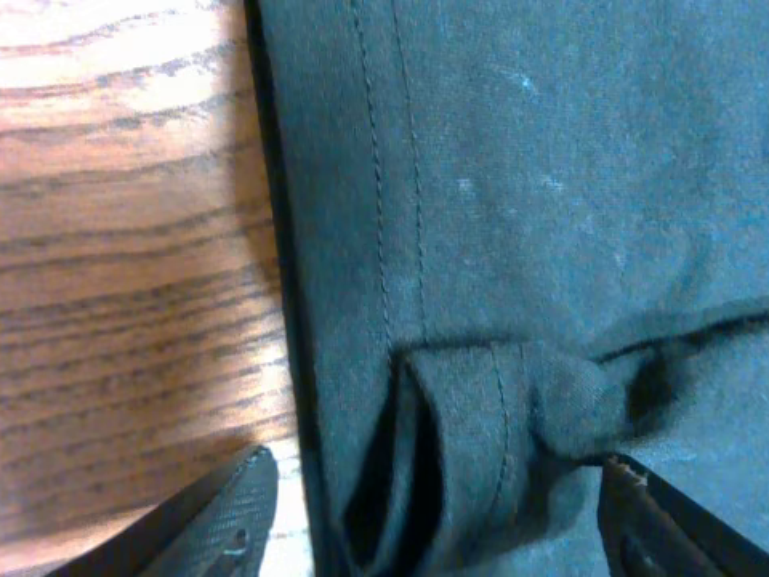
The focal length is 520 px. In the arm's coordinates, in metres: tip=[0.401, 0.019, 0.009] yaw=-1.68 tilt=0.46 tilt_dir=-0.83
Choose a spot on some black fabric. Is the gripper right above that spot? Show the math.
Black fabric: pixel (620, 199)
Going straight down, the gripper lands at: (422, 452)
Gap right in the picture ~ 0.046 m
Gap up in the picture ~ 0.051 m
Picture right, in the arm's axes = (cos(yaw), sin(yaw)) = (cos(-1.68), sin(-1.68)) = (-0.109, -0.994)
Picture up, in the arm's axes = (-sin(yaw), cos(yaw)) = (0.994, -0.109)
Move = gap right * picture right + gap up * picture up = 0.046 * (-0.109, -0.994) + 0.051 * (0.994, -0.109) = (0.046, -0.051) m
Goal = tip + move = (0.401, 0.019) + (0.046, -0.051) = (0.447, -0.032) m
Distance to move = sqrt(0.046**2 + (-0.051)**2) = 0.069 m
Lined up (within 0.02 m)? 0.069 >= 0.02, so no
